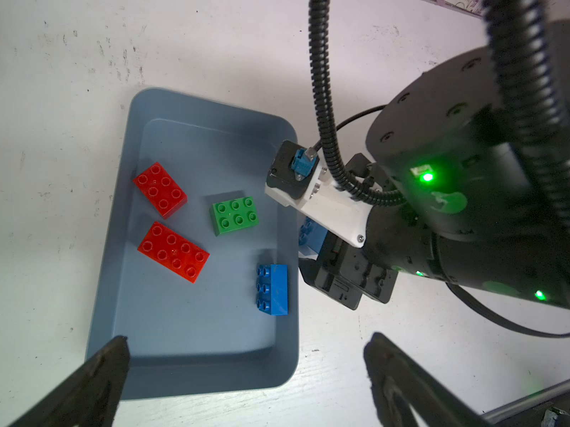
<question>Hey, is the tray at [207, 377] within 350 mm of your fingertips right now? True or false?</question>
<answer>true</answer>
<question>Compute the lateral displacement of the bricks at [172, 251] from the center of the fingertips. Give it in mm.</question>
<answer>left by 77 mm</answer>
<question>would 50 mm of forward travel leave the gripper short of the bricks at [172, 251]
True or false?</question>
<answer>true</answer>
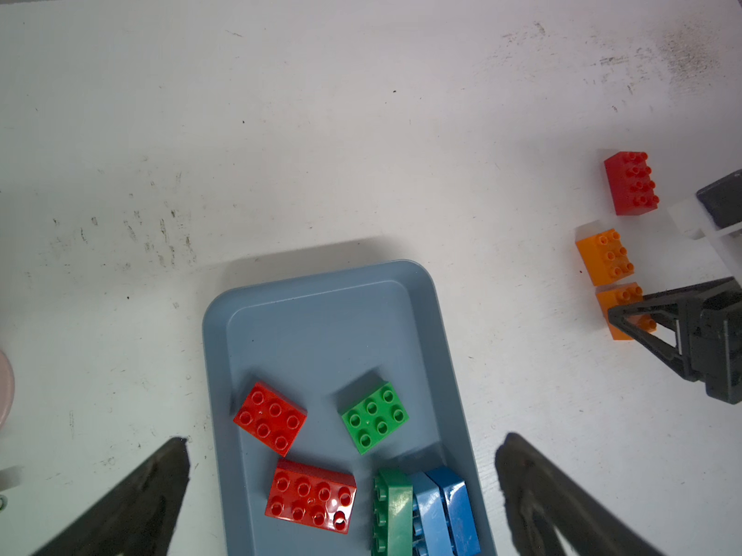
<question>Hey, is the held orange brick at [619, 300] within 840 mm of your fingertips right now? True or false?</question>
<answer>true</answer>
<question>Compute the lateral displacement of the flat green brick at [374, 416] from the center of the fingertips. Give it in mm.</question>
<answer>right by 23 mm</answer>
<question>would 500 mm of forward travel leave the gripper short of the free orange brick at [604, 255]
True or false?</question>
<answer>false</answer>
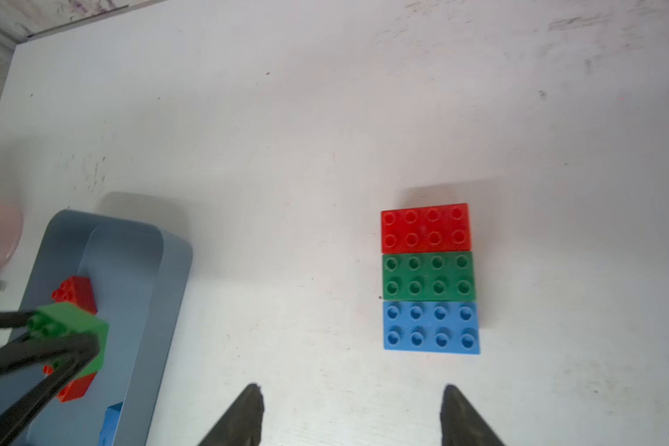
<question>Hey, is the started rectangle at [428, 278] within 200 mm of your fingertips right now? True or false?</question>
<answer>true</answer>
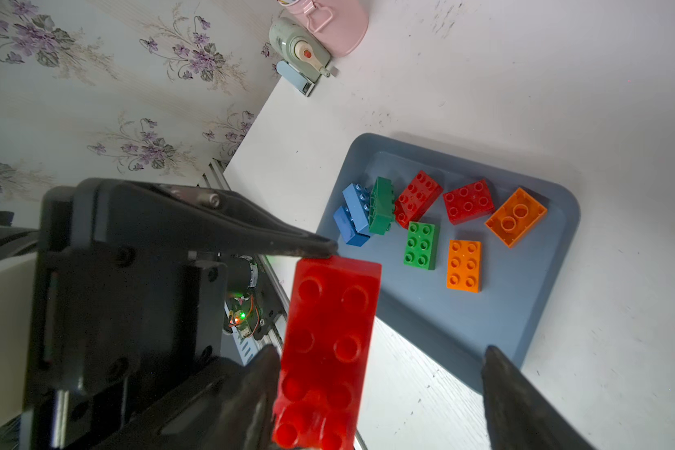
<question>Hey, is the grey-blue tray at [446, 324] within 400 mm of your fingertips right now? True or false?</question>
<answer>true</answer>
